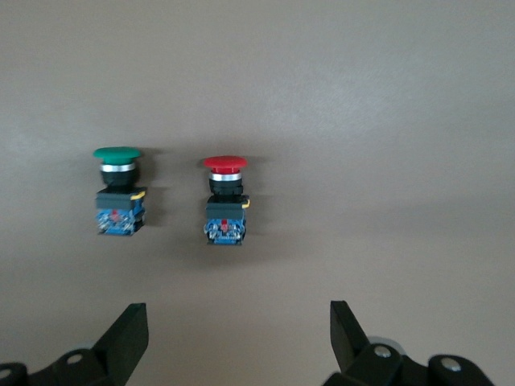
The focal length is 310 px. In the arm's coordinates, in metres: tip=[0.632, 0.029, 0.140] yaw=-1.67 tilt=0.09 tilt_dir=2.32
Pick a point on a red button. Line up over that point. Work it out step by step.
Red button: pixel (225, 204)
Spot straight below the gripper: (255, 227)
Offset right in the image ≈ -0.025 m
Offset up in the image ≈ 0.030 m
Image right, in the arm's axes = (cos(yaw), sin(yaw)) = (cos(-1.67), sin(-1.67)) = (-0.099, -0.995)
Image up, in the arm's axes = (-sin(yaw), cos(yaw)) = (0.995, -0.099)
Move = offset right × image right + offset up × image up = -0.025 × (-0.099, -0.995) + 0.030 × (0.995, -0.099) = (0.032, 0.022) m
New position = tip + move = (0.632, 0.029) + (0.032, 0.022) = (0.664, 0.051) m
Distance to move = √(0.032² + 0.022²) = 0.039 m
Lined up before the move (within 0.02 m)? 0.039 ≥ 0.02, so no
